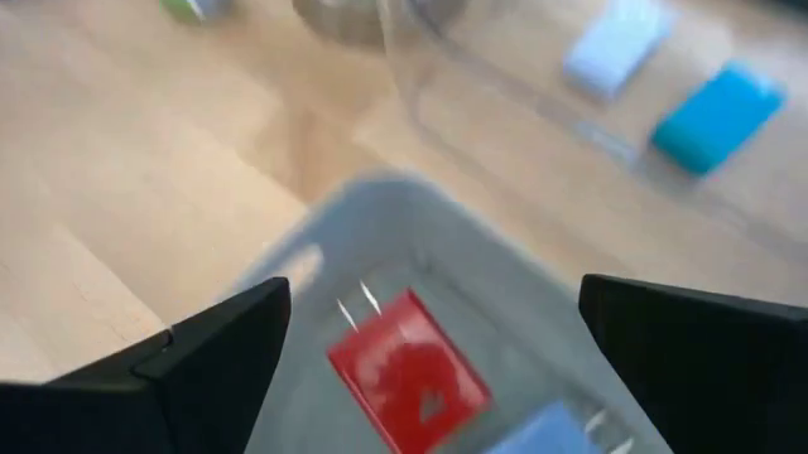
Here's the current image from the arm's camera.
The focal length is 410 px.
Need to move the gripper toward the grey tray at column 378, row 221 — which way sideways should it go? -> left
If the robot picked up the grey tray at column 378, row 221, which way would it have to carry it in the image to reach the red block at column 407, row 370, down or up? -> down
